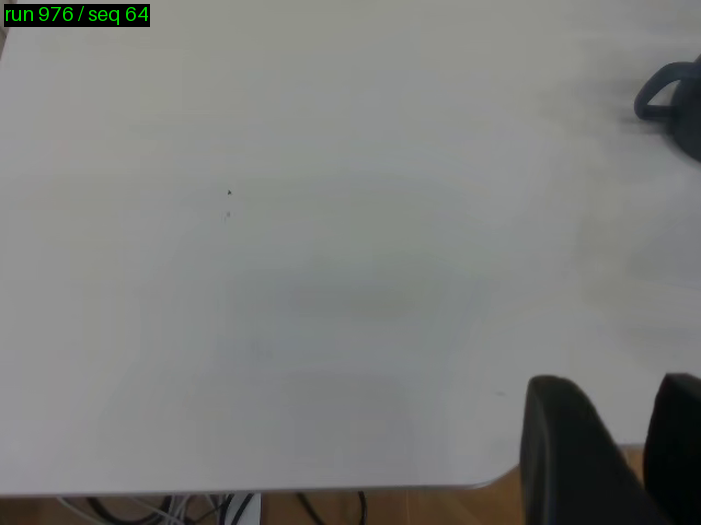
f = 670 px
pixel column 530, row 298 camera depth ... 0.509 meters
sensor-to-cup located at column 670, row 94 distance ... 0.588 meters
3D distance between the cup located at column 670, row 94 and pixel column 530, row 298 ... 0.237 meters
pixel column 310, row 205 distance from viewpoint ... 0.547 meters
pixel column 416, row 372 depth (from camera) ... 0.484 meters
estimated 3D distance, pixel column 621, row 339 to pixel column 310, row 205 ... 0.259 meters
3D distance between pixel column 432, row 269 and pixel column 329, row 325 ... 0.092 meters
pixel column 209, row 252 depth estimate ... 0.528 meters
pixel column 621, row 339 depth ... 0.494 meters
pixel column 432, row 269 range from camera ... 0.520 meters
